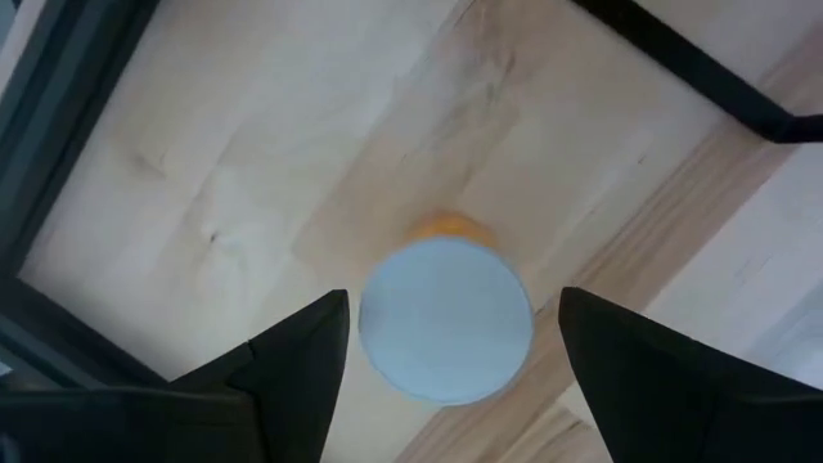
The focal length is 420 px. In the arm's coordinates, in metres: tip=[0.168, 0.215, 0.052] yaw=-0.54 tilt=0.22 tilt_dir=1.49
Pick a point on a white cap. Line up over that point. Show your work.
White cap: pixel (445, 320)
Going straight down, the gripper lands at: (454, 308)
Gap right in the image: about -0.002 m
Gap up in the image: about -0.004 m
Image right, in the arm's axes = (cos(yaw), sin(yaw)) = (cos(-0.54), sin(-0.54)) = (0.858, -0.514)
Image up, in the arm's axes = (-sin(yaw), cos(yaw)) = (0.514, 0.858)
Move = gap right * image right + gap up * image up = -0.002 * (0.858, -0.514) + (-0.004) * (0.514, 0.858) = (-0.004, -0.002) m
New position = tip + move = (0.168, 0.215) + (-0.004, -0.002) = (0.164, 0.213) m
Length of the move = sqrt((-0.004)^2 + (-0.002)^2) = 0.004 m
Lined up before the move (within 0.02 m)? 0.004 < 0.02, so yes
